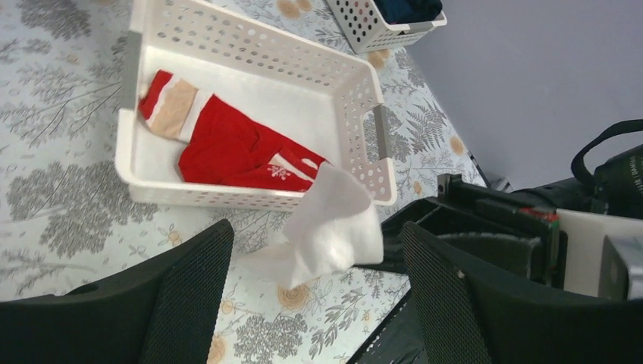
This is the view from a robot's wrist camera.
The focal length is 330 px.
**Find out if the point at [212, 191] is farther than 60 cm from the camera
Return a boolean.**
False

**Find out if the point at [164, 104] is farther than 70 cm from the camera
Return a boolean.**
False

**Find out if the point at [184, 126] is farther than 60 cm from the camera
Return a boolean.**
False

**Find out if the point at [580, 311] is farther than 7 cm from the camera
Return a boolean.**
False

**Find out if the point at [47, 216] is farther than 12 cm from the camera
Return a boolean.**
True

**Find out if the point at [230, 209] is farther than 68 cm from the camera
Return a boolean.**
False

